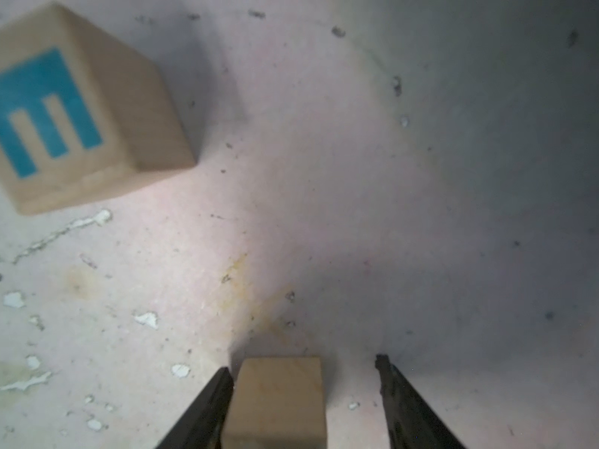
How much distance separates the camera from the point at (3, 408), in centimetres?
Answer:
10.0
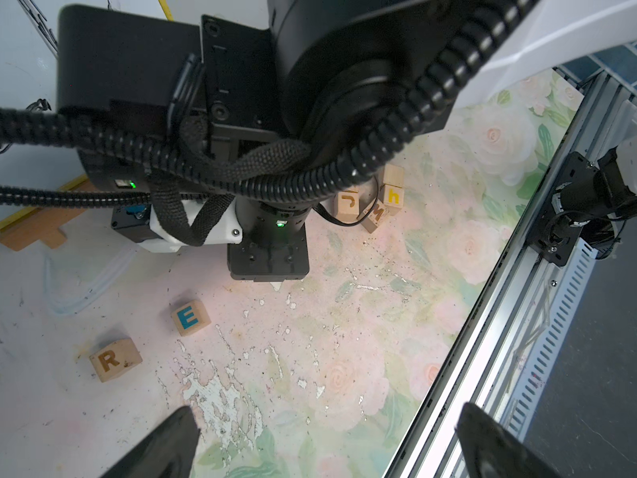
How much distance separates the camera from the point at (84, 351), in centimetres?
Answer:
30.6
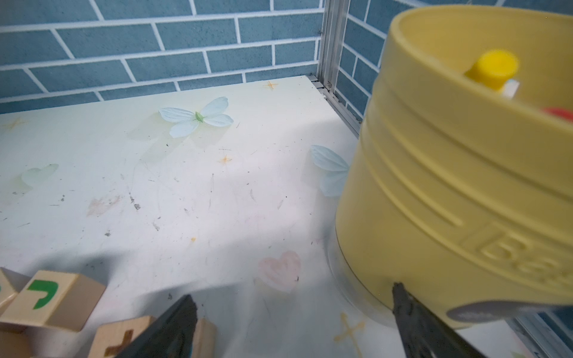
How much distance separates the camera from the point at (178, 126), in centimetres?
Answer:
29.7
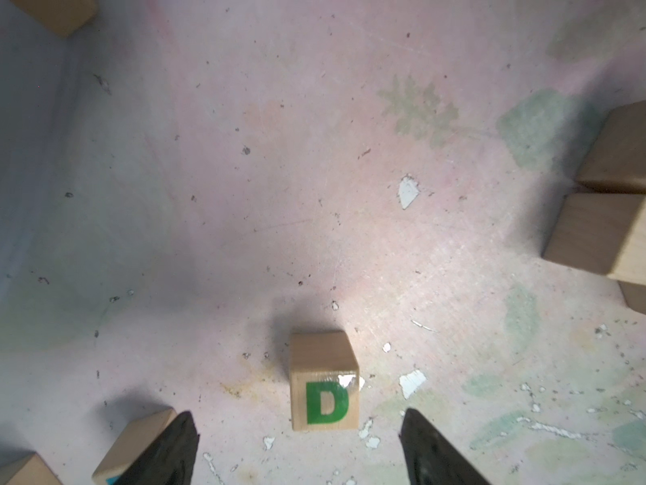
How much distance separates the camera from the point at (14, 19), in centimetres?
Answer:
9.4
